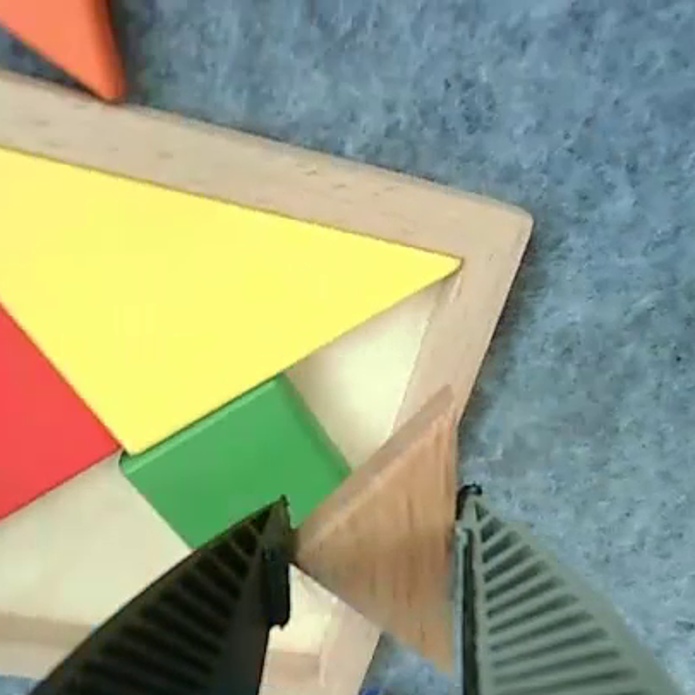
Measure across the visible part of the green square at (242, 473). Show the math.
True span ≈ 3.6 cm
Opposite edges: (159, 515), (325, 432)
Span in the image = √((325 - 159)² + (515 - 432)²) = 186 px
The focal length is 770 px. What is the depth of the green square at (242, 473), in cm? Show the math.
Distance from the camera = focal length · true span / span in the image = 770 · 3.6 / 186 = 14.9 cm
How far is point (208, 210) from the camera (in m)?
0.123
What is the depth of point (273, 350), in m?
0.135
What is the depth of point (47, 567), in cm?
16.5
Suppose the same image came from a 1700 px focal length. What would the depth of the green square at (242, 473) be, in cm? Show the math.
Distance from the camera = focal length · true span / span in the image = 1700 · 3.6 / 186 = 32.9 cm
